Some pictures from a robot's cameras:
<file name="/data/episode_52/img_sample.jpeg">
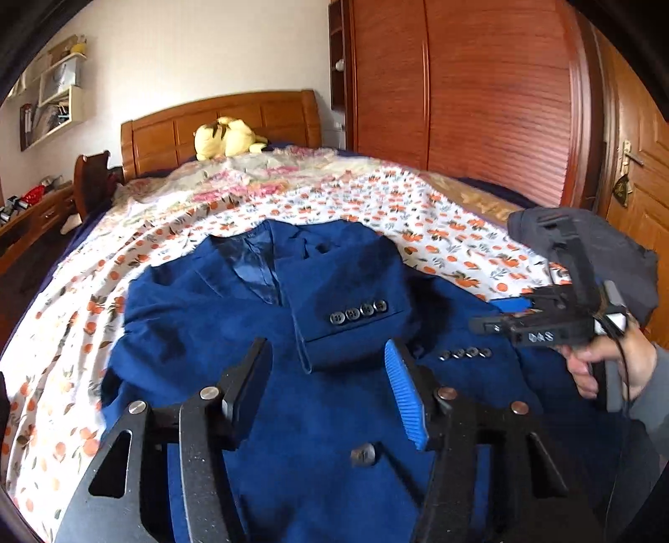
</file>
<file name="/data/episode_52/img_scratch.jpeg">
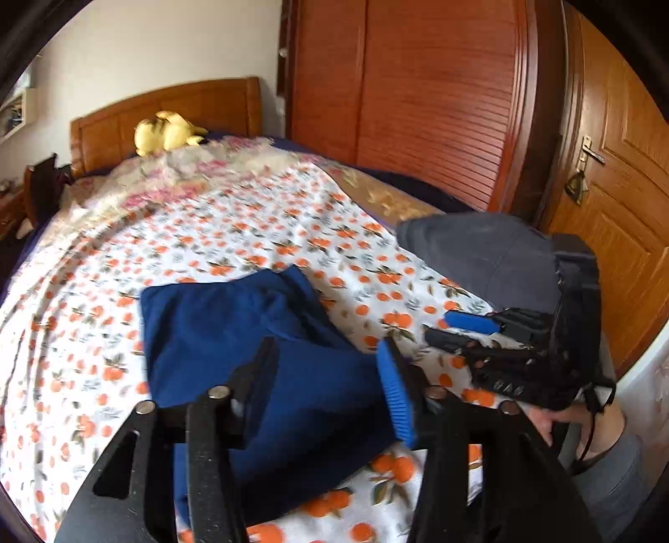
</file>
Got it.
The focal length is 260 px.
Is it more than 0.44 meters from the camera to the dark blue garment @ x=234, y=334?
No

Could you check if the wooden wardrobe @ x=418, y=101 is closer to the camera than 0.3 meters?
No

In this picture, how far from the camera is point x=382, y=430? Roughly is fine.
Close to 0.21 meters.

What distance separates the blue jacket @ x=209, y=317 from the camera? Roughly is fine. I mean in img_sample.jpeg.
It's roughly 0.28 meters from the lens.

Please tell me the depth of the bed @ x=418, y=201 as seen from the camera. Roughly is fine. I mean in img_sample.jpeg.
Somewhere near 0.59 meters.

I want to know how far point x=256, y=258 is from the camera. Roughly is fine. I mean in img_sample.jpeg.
Its depth is about 0.39 meters.

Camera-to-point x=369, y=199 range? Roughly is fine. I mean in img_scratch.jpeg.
Close to 0.64 meters.

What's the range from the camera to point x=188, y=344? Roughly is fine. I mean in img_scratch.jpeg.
Roughly 0.25 meters.

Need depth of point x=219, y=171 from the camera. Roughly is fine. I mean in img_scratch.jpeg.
Roughly 0.90 meters.

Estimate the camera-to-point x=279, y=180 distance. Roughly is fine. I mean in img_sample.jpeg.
0.87 meters from the camera.

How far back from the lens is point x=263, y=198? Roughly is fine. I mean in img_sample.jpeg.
0.71 meters.

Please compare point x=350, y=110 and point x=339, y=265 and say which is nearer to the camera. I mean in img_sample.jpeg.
It's point x=339, y=265.

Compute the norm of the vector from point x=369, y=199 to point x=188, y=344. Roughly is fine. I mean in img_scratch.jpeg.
roughly 0.54 meters

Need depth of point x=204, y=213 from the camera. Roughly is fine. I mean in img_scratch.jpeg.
Approximately 0.61 meters.

